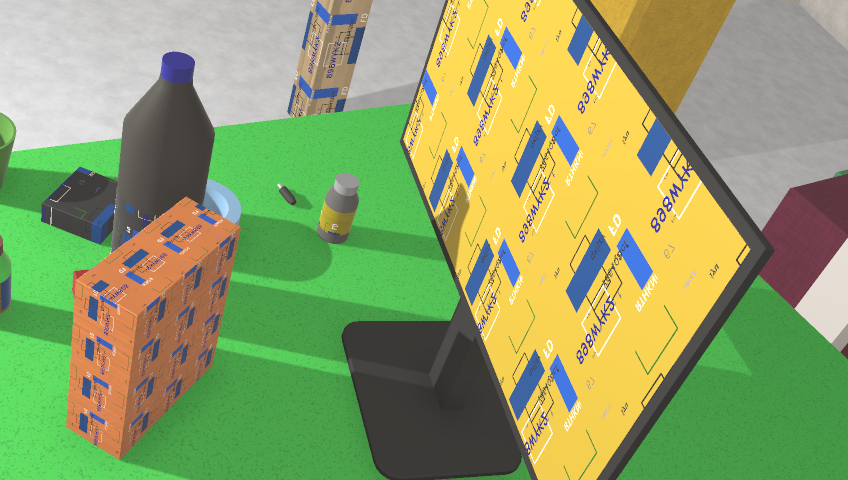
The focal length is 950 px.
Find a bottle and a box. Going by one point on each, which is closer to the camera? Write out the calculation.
Bottle: pixel (339, 209), depth: about 119.8 cm
Box: pixel (148, 324), depth: about 81.7 cm
Depths: 81.7 < 119.8
Closer: box
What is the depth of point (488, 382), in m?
1.113
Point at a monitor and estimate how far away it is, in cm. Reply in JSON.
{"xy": [549, 254], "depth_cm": 82.5}
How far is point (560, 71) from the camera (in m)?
0.817
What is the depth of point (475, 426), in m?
1.058
